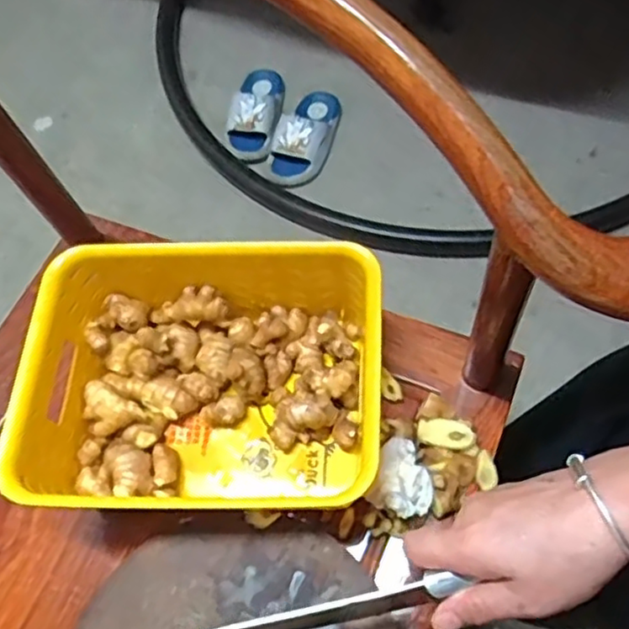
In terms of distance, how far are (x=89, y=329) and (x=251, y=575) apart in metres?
0.237

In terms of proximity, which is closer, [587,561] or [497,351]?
[587,561]

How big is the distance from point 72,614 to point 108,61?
3.769ft

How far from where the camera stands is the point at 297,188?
117.8 cm

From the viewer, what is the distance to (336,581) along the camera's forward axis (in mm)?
445

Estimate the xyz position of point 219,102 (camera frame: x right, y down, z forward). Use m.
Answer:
(-0.180, -0.410, 1.287)

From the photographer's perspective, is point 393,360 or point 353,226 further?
point 353,226

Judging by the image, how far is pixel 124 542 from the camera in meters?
0.516

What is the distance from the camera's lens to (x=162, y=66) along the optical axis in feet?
4.226

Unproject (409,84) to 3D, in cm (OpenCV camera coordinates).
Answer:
(5.2, -12.4, 35.3)

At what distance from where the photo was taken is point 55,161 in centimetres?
123.9

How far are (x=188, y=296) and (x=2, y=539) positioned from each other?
24.2cm

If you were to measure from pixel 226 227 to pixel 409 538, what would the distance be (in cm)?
87.8

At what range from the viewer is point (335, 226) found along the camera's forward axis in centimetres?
109.8

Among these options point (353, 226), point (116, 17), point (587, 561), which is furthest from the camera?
point (116, 17)

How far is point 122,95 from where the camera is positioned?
1.363 metres

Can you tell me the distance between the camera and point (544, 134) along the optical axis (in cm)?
113.7

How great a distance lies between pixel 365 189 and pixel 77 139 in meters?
0.543

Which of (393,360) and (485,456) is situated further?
(393,360)

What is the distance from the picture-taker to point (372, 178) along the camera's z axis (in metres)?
1.177

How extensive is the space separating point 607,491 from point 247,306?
0.339 m

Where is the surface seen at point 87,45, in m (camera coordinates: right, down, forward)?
(-0.447, -0.531, 1.338)

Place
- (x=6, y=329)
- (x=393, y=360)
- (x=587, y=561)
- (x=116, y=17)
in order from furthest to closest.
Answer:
(x=116, y=17)
(x=6, y=329)
(x=393, y=360)
(x=587, y=561)
